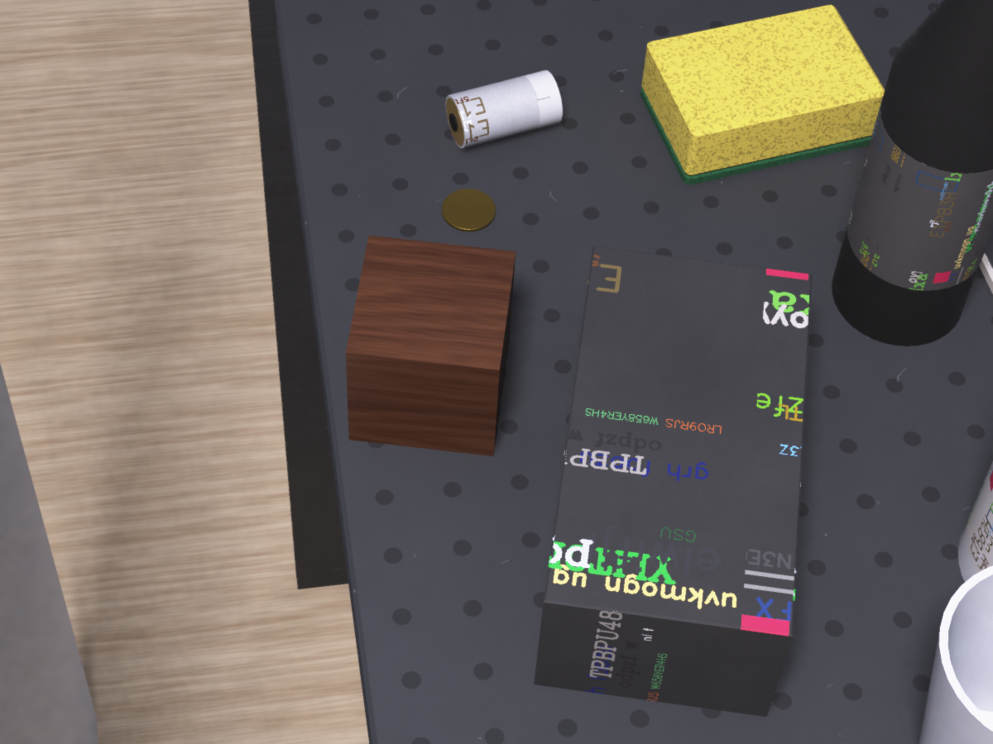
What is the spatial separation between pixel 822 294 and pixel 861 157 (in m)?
0.089

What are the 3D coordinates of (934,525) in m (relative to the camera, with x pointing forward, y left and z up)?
(0.837, -0.183, -0.064)

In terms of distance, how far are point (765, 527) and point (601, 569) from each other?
66 millimetres

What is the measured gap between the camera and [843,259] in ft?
2.907

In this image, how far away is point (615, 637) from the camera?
747 millimetres

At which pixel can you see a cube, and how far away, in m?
(429, 345), 0.805 m

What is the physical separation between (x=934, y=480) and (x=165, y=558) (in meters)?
0.983

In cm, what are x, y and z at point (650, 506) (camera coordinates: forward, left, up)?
(75.9, -5.8, -5.1)

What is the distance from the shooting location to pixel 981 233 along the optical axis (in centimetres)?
83.9

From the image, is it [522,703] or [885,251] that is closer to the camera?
[522,703]

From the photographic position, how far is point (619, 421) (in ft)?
2.564

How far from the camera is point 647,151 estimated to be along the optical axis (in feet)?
3.137

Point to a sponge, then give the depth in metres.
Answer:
(760, 93), 0.931 metres

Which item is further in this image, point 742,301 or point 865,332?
point 865,332

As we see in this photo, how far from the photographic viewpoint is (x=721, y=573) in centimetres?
74.2

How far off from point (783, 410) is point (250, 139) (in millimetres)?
1284

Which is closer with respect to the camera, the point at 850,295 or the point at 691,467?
the point at 691,467

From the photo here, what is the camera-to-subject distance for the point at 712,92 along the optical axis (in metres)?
0.930

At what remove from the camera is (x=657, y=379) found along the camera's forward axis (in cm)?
79.4
